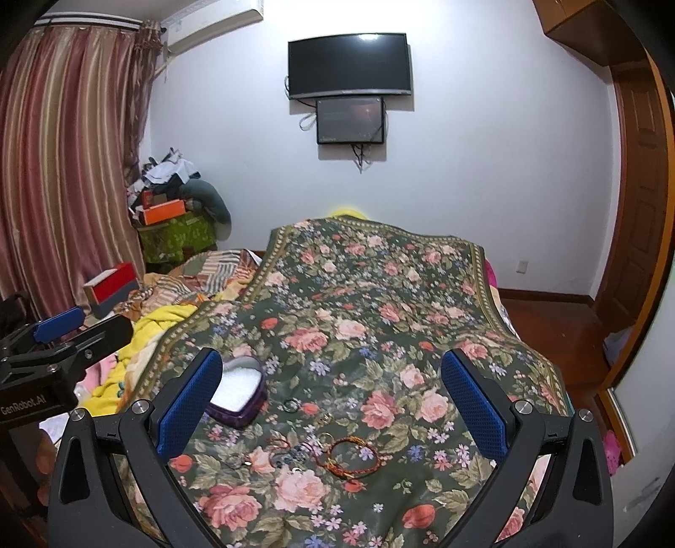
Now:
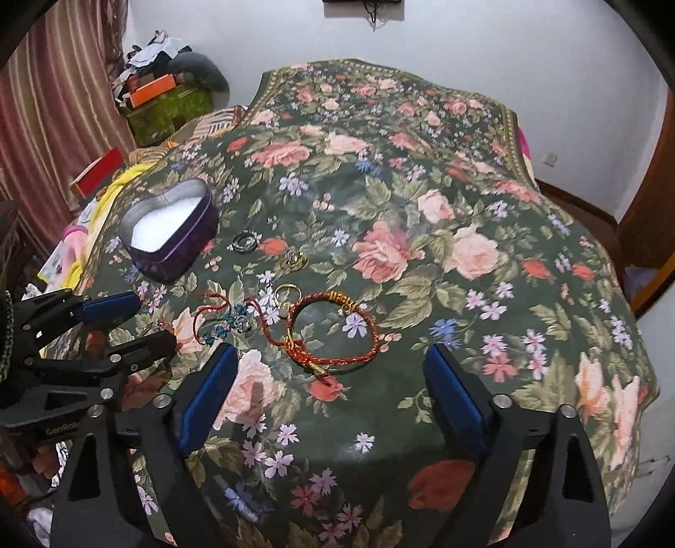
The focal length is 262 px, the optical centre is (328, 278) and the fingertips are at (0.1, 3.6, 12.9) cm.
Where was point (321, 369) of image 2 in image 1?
[350, 476]
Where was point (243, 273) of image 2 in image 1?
[294, 426]
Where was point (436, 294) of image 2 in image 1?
[411, 432]
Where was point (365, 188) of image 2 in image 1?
[366, 368]
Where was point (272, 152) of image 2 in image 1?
[300, 338]
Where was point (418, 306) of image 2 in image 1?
[401, 440]
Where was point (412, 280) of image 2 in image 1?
[397, 426]
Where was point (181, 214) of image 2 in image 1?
[243, 383]
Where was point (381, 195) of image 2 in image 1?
[376, 372]
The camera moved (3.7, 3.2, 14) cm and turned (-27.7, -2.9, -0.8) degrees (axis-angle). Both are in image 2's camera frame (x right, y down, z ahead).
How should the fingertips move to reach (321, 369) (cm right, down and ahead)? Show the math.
In image 1: (350, 476)
Lens distortion: too large to triangulate
Depth ≈ 13.1 cm
Right of the camera ≈ -0.4 cm
Down from the camera ≈ 4.8 cm
Offset = (right, down, depth) − fingertips = (-0.4, 4.8, 13.1) − (0.1, 3.6, 12.9) = (-0.5, 1.2, 0.2) cm
Is that point where the fingertips would close? maybe
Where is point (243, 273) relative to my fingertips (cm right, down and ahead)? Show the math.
In image 1: (294, 426)
Lens distortion: significant, but it mostly cancels in the depth
Without the rotation = (294, 426) rotated by (27.7, 2.9, 0.8) degrees = (310, 285)
Disparity in x = 310 − 243 = 67 px
Pixels from centre = 310 − 328 = -18 px
Depth = (focal length × move right − pixels from centre × move ahead) ÷ disparity = (262 × 3.7 − (-18) × 14) ÷ 67 = (969.4 − (-252)) ÷ 67 = 1221.4 ÷ 67 = 18.2 cm
Right of the camera ≈ -6.2 cm
Down from the camera ≈ -0.4 cm
Offset = (right, down, depth) − fingertips = (-6.2, -0.4, 18.2) − (0.1, 3.6, 12.9) = (-6.3, -4.0, 5.3) cm
Is that point where the fingertips would close? no
